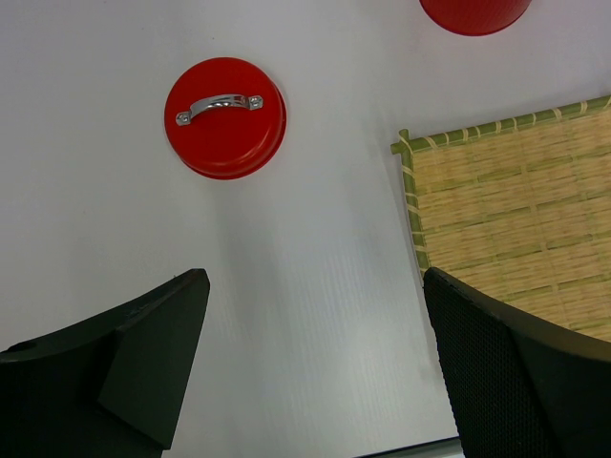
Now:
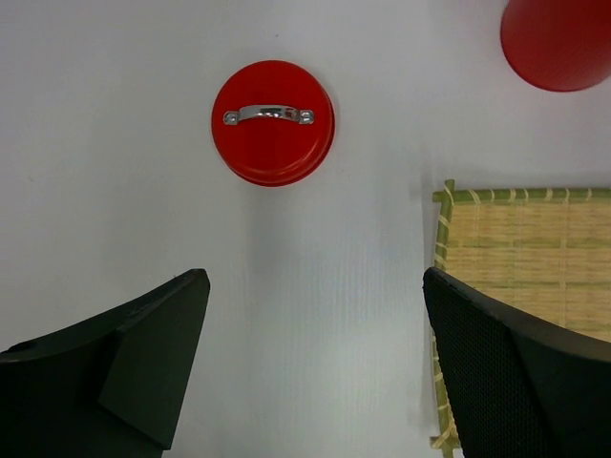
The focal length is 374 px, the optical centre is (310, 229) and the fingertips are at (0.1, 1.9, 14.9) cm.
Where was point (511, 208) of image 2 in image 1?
[467, 147]
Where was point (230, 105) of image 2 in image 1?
[181, 106]
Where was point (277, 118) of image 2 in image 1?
[227, 107]
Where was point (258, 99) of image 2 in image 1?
[206, 94]
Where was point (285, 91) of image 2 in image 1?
[232, 82]
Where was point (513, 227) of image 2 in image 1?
[473, 164]
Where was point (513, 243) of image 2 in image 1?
[477, 179]
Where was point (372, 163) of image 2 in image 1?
[328, 135]
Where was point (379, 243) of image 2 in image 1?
[352, 210]
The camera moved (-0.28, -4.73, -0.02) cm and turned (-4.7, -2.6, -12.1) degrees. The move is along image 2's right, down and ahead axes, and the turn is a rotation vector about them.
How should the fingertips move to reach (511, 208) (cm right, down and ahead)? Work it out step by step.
In image 1: (467, 147)
Lens distortion: small
Without the rotation = (467, 147) rotated by (4.7, 2.6, 12.1) degrees = (508, 151)
Shift in y = 151 - 208 = -57 px
Pixels from centre = 151 - 229 = -78 px
Depth = (focal length * move down - pixels from centre * move ahead) / shift = (374 * (-4.73) - (-78) * (-0.02)) / (-57) = (-1769.02 - 1.56) / (-57) = -1770.58 / (-57) = 31.1 cm
Right of the camera ≈ 16.9 cm
Down from the camera ≈ -1.8 cm
Offset = (right, down, depth) - fingertips = (16.9, -1.8, 31.1) - (0.1, 1.9, 14.9) = (16.8, -3.7, 16.2) cm
Between the fingers? no
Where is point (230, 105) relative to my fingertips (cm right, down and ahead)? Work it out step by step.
In image 1: (181, 106)
Lens distortion: small
Without the rotation = (181, 106) rotated by (4.7, 2.6, 12.1) degrees = (228, 50)
Shift in y = 50 - 105 = -55 px
Pixels from centre = 50 - 229 = -179 px
Depth = (focal length * move down - pixels from centre * move ahead) / shift = (374 * (-4.73) - (-179) * (-0.02)) / (-55) = (-1769.02 - 3.58) / (-55) = -1772.6 / (-55) = 32.2 cm
Right of the camera = (x - centre x) * depth / focal length = (230 - 310) * 32.2 / 374 = -6.9 cm
Down from the camera = (y - centre y) * depth / focal length = (105 - 229) * 32.2 / 374 = -10.7 cm
Offset = (right, down, depth) - fingertips = (-6.9, -10.7, 32.2) - (0.1, 1.9, 14.9) = (-7.0, -12.6, 17.3) cm
Between the fingers? no
